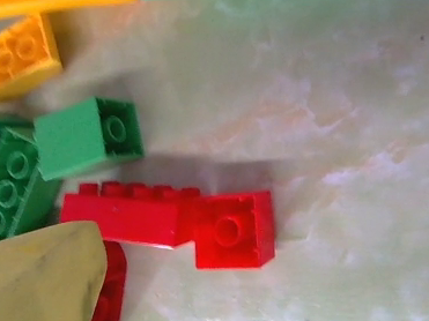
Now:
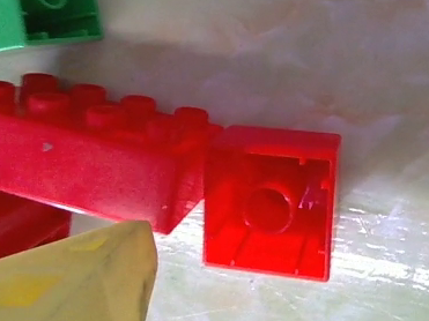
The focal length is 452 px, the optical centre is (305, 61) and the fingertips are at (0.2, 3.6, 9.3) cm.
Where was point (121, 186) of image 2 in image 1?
[151, 226]
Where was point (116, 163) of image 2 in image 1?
[148, 213]
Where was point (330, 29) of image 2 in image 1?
[260, 133]
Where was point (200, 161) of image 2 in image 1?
[192, 209]
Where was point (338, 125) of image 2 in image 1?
[271, 186]
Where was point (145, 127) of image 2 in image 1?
[163, 195]
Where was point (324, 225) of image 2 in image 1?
[255, 234]
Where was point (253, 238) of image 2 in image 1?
[221, 250]
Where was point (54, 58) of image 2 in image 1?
[119, 171]
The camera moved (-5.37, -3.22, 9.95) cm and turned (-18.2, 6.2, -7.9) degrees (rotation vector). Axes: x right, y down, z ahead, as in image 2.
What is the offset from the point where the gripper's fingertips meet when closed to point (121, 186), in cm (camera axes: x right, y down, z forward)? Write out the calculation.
Match in image 1: (151, 226)
Lens distortion: small
With the camera's turn undone = (151, 226) rotated by (18.2, -6.2, 7.9) degrees = (93, 54)
Disparity in y = 54 − 186 = -132 px
Pixels from centre = 54 − 61 = -7 px
Depth = (focal length × move down − pixels from centre × move ahead) / disparity = (452 × (-3.22) − (-7) × 9.95) / (-132) = (-1455.44 − (-69.65)) / (-132) = -1385.79 / (-132) = 10.5 cm
Right of the camera = (x − centre x) × depth / focal length = (121 − 305) × 10.5 / 452 = -4.3 cm
Down from the camera = (y − centre y) × depth / focal length = (186 − 61) × 10.5 / 452 = 2.9 cm
Offset = (right, down, depth) − fingertips = (-4.3, 2.9, 10.5) − (0.2, 3.6, 9.3) = (-4.5, -0.7, 1.2) cm
If I closed now, would that point be between the fingertips? maybe
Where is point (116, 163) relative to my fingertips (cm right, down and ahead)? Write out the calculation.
Match in image 1: (148, 213)
Lens distortion: small
With the camera's turn undone = (148, 213) rotated by (18.2, -6.2, 7.9) degrees = (90, 42)
Disparity in y = 42 − 163 = -121 px
Pixels from centre = 42 − 61 = -19 px
Depth = (focal length × move down − pixels from centre × move ahead) / disparity = (452 × (-3.22) − (-19) × 9.95) / (-121) = (-1455.44 − (-189.05)) / (-121) = -1266.39 / (-121) = 10.5 cm
Right of the camera = (x − centre x) × depth / focal length = (116 − 305) × 10.5 / 452 = -4.4 cm
Down from the camera = (y − centre y) × depth / focal length = (163 − 61) × 10.5 / 452 = 2.4 cm
Offset = (right, down, depth) − fingertips = (-4.4, 2.4, 10.5) − (0.2, 3.6, 9.3) = (-4.6, -1.2, 1.2) cm
If I closed now, would that point be between the fingertips? no
